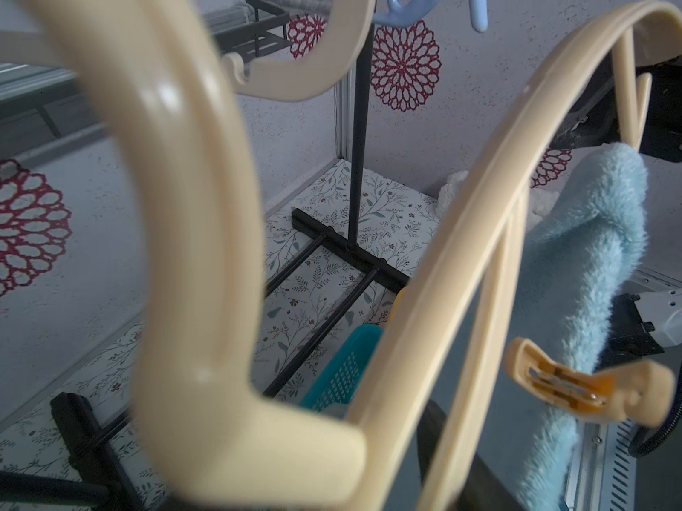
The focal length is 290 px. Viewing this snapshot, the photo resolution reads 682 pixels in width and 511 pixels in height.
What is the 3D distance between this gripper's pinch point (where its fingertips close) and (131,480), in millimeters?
529

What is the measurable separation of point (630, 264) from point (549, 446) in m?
0.08

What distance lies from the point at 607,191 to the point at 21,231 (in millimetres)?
675

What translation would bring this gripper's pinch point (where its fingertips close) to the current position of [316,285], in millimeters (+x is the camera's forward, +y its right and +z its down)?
(545, -58, 14)

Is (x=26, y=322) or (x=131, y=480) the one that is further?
(x=26, y=322)

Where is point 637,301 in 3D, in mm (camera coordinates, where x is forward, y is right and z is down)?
(415, 437, 63)

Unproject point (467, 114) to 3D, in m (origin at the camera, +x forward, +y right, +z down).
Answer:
(0.726, 0.324, -0.340)

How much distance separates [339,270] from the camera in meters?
0.67

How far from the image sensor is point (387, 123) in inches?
34.69

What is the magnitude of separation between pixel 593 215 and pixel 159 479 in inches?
23.46

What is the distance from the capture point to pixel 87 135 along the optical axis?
440mm

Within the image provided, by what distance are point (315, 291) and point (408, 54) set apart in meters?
0.61

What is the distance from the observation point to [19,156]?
0.40m

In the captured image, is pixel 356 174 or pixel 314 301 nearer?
pixel 356 174

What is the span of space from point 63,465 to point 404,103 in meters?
1.00

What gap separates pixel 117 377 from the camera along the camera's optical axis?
0.53m

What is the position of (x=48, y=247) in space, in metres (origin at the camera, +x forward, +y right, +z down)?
(0.473, -0.478, -0.013)

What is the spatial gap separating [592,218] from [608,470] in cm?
53.1

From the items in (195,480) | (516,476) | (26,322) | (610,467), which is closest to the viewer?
(195,480)

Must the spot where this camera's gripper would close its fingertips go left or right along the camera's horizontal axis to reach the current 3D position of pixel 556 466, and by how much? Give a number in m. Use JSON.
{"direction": "right", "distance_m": 0.062}

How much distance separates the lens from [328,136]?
827mm

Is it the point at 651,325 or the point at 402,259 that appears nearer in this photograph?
the point at 651,325

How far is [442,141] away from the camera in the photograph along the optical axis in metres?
0.81

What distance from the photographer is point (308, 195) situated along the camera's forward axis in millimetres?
834

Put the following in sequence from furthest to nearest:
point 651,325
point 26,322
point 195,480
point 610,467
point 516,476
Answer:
1. point 26,322
2. point 610,467
3. point 651,325
4. point 516,476
5. point 195,480

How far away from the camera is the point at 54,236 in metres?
0.47

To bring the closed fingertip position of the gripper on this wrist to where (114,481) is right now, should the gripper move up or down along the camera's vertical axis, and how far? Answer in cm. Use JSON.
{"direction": "down", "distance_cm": 24.5}
